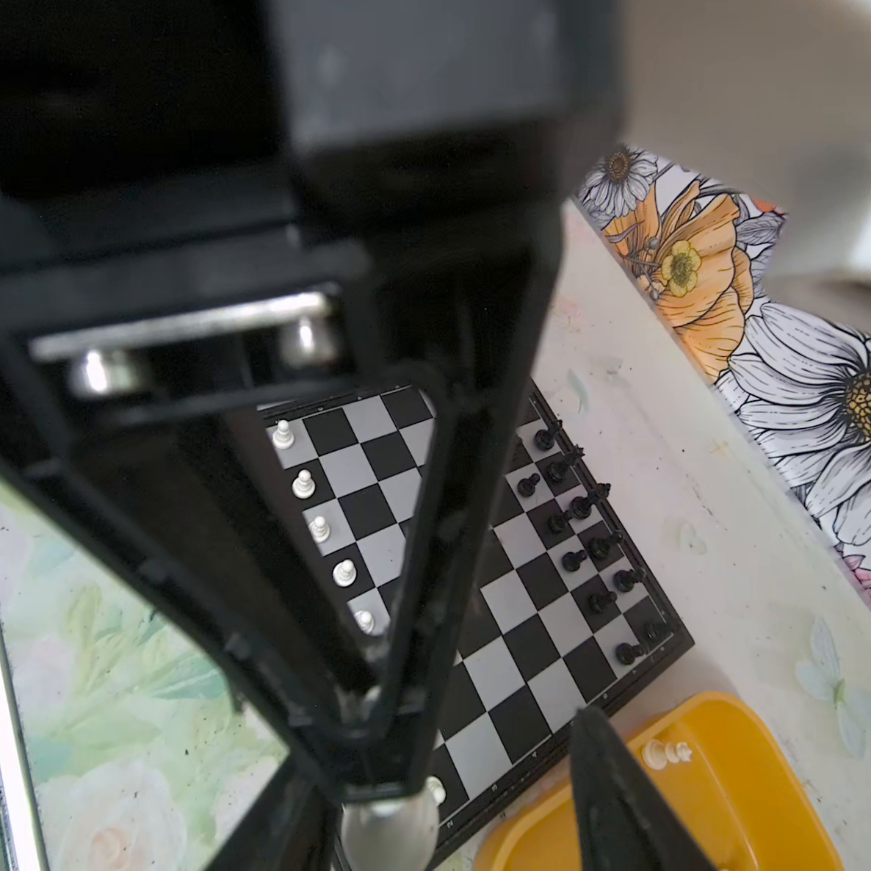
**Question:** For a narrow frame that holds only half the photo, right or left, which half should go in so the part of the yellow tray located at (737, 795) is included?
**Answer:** right

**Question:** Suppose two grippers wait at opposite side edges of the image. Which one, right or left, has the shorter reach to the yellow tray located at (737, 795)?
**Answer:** right

